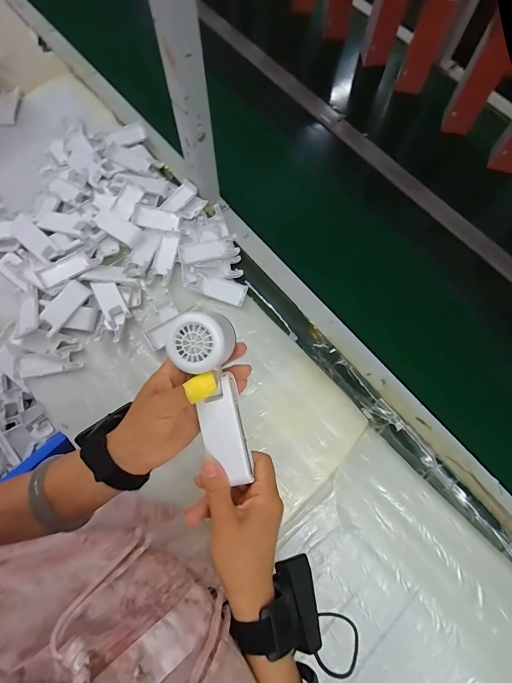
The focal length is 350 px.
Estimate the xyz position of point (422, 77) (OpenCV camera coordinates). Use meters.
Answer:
(0.384, -0.610, 0.790)

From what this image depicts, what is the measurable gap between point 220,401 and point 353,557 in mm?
331

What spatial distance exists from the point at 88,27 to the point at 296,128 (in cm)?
98.0

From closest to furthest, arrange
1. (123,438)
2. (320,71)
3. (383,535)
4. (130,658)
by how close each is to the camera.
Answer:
1. (130,658)
2. (123,438)
3. (383,535)
4. (320,71)

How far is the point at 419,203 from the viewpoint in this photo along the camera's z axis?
0.777 metres

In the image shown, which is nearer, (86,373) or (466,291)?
(86,373)

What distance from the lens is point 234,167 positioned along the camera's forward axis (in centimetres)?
68.7

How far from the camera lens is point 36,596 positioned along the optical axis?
8.32 inches

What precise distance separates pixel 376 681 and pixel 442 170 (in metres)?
1.006

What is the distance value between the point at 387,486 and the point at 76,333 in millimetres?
537

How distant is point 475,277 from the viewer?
77.8cm

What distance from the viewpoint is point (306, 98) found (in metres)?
0.794

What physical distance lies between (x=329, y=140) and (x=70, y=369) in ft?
2.328

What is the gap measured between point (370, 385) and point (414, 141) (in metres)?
0.697

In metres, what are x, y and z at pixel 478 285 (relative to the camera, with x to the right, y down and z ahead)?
(0.504, -0.127, 0.775)

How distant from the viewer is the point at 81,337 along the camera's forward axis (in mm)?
565

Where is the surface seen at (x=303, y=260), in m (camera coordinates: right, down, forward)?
(0.114, -0.194, 0.829)

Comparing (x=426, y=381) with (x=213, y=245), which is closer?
(x=213, y=245)

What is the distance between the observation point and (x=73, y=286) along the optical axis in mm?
573

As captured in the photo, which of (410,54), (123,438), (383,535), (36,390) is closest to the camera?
(123,438)

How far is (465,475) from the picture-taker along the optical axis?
51.6 cm

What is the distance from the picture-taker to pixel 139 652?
216 millimetres

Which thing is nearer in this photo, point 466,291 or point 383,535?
point 383,535
